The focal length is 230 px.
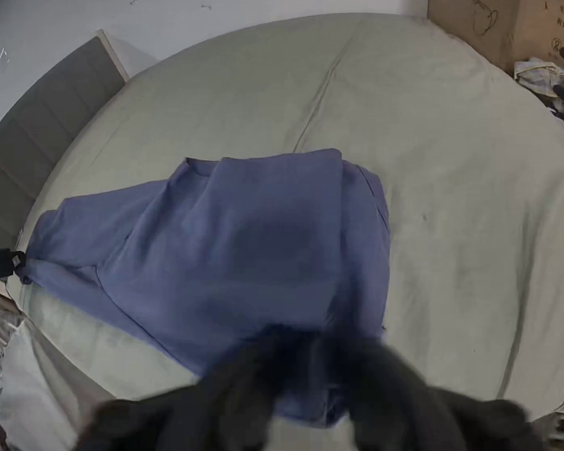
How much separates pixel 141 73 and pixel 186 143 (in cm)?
103.6

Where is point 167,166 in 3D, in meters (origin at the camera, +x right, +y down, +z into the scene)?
(-0.152, -0.078, 0.274)

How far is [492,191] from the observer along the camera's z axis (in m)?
0.152

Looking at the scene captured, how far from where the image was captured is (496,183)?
0.509 feet

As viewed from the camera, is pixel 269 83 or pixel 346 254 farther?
pixel 269 83

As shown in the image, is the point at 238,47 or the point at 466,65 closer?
the point at 466,65

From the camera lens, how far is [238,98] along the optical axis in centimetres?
32.2

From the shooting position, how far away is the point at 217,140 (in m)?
0.270

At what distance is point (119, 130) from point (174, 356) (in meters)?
0.507

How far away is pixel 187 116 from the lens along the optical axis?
1.101 feet

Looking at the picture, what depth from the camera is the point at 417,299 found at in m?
0.131

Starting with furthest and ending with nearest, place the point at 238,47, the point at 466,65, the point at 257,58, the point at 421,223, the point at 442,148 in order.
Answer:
1. the point at 238,47
2. the point at 257,58
3. the point at 466,65
4. the point at 442,148
5. the point at 421,223

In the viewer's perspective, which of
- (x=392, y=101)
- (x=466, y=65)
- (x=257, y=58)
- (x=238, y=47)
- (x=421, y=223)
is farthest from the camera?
(x=238, y=47)

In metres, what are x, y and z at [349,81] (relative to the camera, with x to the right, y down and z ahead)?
(0.093, -0.212, 0.283)

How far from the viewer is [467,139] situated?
189 mm

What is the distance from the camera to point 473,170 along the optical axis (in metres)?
0.168

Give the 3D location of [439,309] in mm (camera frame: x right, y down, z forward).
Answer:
(105, 57, 122)

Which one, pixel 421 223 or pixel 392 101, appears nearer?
pixel 421 223

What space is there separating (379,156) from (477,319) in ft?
0.542

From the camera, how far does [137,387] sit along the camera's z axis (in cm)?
15.1

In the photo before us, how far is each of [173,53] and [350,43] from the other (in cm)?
95.2

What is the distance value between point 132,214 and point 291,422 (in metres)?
0.315

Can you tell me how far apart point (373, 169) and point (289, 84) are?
21.4 cm
